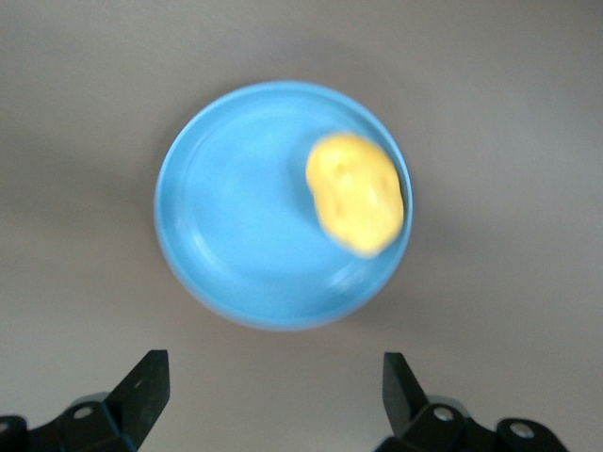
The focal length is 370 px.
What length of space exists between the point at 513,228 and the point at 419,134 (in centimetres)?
12.3

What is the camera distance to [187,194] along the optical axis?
0.289m

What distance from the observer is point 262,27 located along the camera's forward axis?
0.860ft

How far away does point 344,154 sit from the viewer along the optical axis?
0.833ft

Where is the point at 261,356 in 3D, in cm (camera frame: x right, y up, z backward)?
(-4.1, -12.4, -34.9)

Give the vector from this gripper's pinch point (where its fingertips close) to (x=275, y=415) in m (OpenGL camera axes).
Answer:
(-0.018, -0.133, -0.208)

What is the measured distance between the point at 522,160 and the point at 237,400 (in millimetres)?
344

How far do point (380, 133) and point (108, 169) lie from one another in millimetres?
215

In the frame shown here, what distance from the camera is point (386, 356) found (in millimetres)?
141

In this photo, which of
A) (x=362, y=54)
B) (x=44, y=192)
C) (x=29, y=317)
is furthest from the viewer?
(x=29, y=317)

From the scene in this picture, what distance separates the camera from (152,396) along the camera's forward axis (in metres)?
0.133

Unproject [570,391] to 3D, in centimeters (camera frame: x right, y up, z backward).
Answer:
(28.2, -17.4, -38.3)

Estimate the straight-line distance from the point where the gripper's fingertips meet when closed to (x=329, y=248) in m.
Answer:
0.157

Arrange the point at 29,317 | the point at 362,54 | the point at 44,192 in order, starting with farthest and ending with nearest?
the point at 29,317
the point at 44,192
the point at 362,54

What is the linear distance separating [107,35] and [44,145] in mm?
98

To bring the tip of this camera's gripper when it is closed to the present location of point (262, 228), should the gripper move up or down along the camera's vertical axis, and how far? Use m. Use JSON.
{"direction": "up", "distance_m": 0.059}

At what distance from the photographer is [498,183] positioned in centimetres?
30.7

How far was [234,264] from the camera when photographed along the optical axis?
1.020ft

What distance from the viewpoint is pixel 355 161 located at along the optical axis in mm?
253

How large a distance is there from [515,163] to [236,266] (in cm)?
25.0

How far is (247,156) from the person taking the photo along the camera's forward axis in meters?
0.285

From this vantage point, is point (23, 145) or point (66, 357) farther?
point (66, 357)

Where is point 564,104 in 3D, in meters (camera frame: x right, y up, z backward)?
(0.209, 0.098, -0.289)

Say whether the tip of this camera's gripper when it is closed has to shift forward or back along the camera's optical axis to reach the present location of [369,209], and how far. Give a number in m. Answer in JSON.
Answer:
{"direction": "forward", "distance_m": 0.095}

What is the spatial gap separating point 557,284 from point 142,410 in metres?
0.366

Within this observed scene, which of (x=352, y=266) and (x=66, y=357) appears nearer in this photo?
(x=352, y=266)
